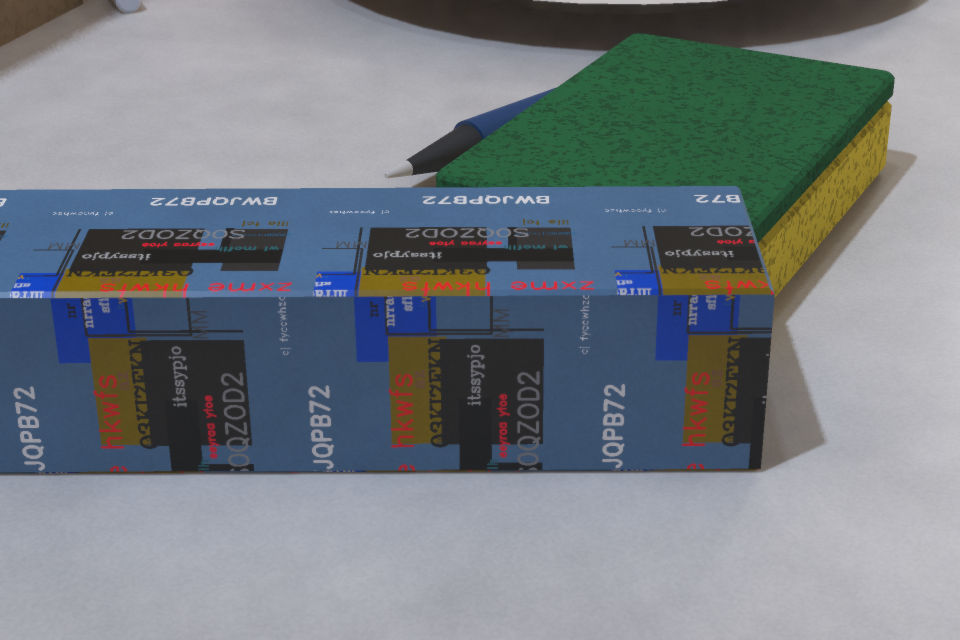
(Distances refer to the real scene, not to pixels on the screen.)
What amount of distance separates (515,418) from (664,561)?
3.7 cm

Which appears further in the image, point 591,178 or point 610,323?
point 591,178

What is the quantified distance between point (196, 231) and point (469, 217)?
0.049 m

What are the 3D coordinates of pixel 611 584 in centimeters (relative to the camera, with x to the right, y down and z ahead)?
(2.1, 4.2, 27.4)

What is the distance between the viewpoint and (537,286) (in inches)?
11.34

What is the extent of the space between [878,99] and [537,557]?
0.563 ft

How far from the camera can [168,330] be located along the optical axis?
29.0 centimetres

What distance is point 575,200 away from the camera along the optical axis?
320mm

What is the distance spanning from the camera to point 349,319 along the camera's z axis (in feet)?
0.948

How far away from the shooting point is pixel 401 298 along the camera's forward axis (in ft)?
0.942

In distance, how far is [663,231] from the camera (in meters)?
0.307

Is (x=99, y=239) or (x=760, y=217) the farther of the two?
(x=760, y=217)

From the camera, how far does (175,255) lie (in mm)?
300

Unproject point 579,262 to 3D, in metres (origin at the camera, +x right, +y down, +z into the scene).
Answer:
(0.017, -0.010, 0.296)

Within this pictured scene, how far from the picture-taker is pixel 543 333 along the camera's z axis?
29.0cm

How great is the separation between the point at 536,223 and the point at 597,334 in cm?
3.0

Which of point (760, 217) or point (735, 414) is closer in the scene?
point (735, 414)

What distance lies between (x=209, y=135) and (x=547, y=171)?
0.123m

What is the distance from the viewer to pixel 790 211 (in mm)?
358

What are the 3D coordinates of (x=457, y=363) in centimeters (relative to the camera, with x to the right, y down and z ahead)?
(-0.4, 0.7, 29.3)

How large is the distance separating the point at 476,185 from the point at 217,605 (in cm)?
11.9
